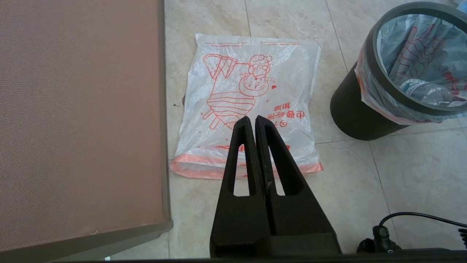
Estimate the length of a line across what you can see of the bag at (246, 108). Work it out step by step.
Real span: about 35.6 cm
Edges: (184, 104), (308, 112)
Span in pixels = sqrt((308 - 184)^2 + (112 - 104)^2) = 124 px
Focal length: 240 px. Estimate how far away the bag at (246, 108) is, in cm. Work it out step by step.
Distance = focal length * real span / span in pixels = 240 * 35.6 / 124 = 68.9 cm
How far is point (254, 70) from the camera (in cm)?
74.6
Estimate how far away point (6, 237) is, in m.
0.210
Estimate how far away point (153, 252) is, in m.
0.606
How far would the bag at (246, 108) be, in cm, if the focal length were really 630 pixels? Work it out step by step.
Distance = focal length * real span / span in pixels = 630 * 35.6 / 124 = 180.9 cm
